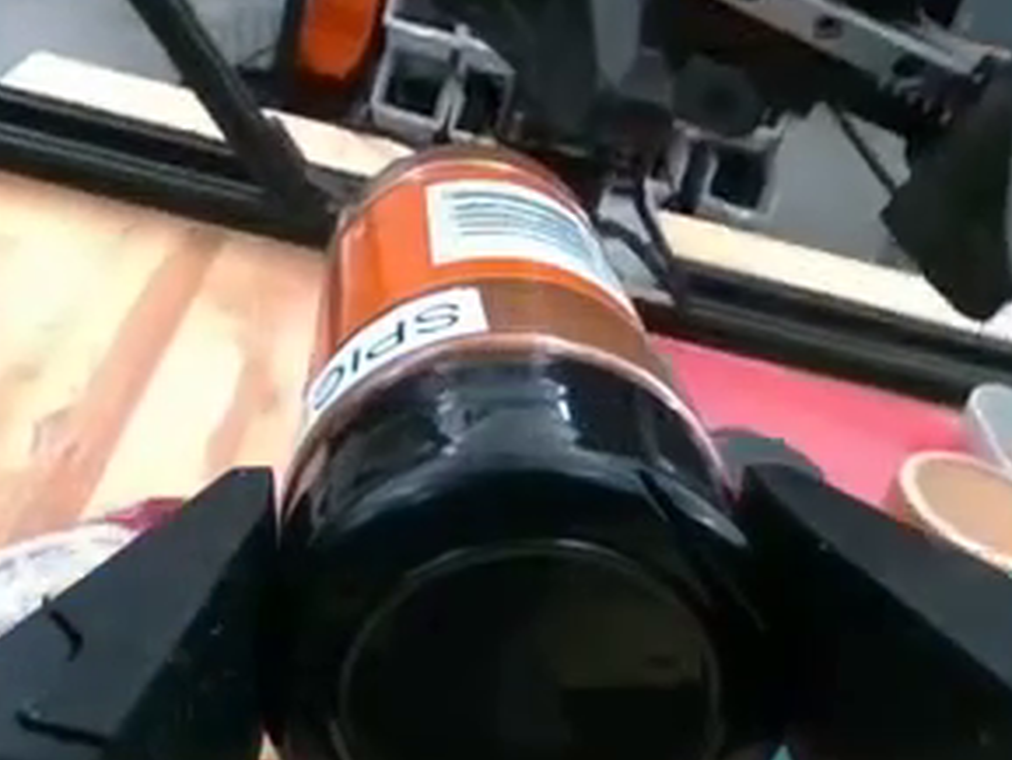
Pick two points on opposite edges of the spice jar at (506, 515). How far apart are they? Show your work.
Real size ≈ 3.6 cm
Edges: (282, 535), (733, 496)
Size in the image = sqrt((733 - 282)^2 + (535 - 496)^2) = 453 px
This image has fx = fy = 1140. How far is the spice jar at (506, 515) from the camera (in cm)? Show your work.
Depth = focal length * real size / size in the image = 1140 * 3.6 / 453 = 9.1 cm
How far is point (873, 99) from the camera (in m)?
0.26
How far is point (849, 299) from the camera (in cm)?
71.1
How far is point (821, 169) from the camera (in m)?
3.35
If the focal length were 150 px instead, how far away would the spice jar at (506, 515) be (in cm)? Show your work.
Depth = focal length * real size / size in the image = 150 * 3.6 / 453 = 1.2 cm
